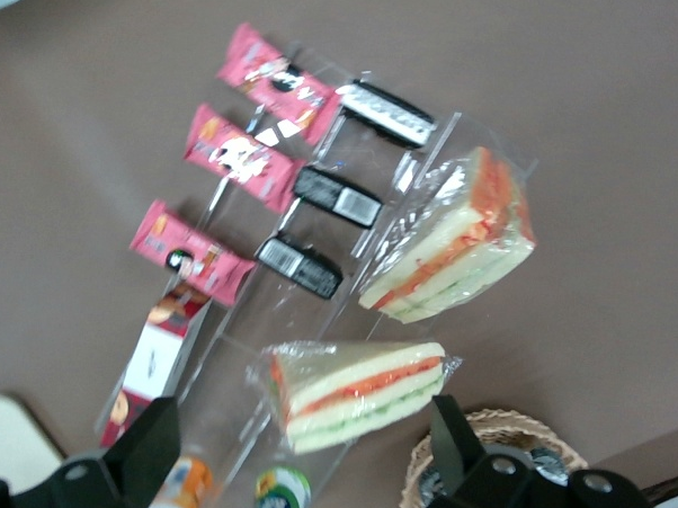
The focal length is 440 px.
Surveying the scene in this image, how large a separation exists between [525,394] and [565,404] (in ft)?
0.172

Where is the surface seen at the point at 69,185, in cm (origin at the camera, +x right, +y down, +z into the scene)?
(-31.7, -8.1, 50.4)

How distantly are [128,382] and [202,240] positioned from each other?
158 millimetres

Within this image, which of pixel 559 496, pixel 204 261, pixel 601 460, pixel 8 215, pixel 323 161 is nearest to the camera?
pixel 559 496

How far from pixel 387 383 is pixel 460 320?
228 millimetres

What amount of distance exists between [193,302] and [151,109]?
0.223 meters

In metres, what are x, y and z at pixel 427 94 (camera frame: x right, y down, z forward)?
(0.096, -0.173, 0.468)

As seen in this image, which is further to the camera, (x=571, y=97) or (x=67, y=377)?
(x=67, y=377)

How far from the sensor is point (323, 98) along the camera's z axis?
0.411 metres

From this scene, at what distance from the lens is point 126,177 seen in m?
0.499

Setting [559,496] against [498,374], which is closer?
[559,496]

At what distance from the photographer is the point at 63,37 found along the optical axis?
47.0cm

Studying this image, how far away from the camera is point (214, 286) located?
1.480 feet

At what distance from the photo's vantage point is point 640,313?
1.670 feet

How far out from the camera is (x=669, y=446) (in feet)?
1.782

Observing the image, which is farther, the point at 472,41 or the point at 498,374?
the point at 498,374

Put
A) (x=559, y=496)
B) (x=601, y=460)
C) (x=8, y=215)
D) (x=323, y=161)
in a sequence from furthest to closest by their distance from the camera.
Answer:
(x=601, y=460)
(x=8, y=215)
(x=323, y=161)
(x=559, y=496)

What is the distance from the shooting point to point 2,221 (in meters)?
0.516

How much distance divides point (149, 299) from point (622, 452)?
622 mm

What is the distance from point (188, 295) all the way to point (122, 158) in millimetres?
183

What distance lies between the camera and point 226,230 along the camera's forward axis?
50.7 cm

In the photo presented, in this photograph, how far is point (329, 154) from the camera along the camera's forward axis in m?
0.481

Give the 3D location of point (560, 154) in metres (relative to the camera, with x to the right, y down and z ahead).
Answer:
(0.244, -0.109, 0.476)
